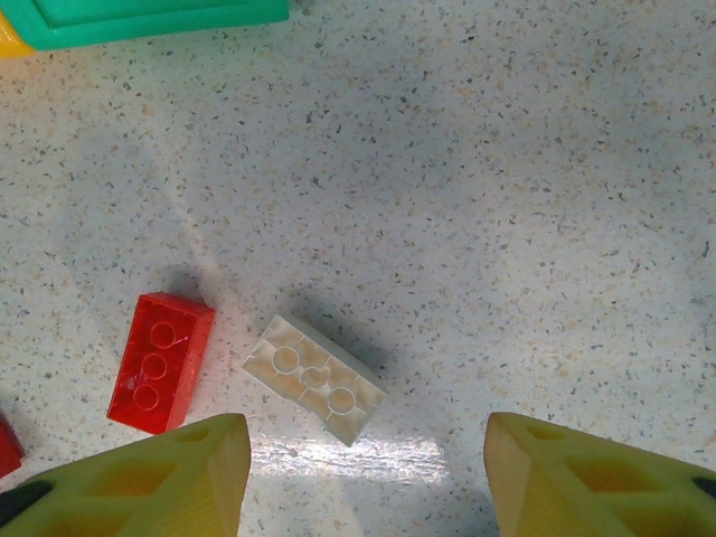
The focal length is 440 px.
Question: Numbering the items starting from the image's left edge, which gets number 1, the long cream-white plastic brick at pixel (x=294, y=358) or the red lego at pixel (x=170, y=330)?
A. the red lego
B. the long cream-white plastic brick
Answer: A

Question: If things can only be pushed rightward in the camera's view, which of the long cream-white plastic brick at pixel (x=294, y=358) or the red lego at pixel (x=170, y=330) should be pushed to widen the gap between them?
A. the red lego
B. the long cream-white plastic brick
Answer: B

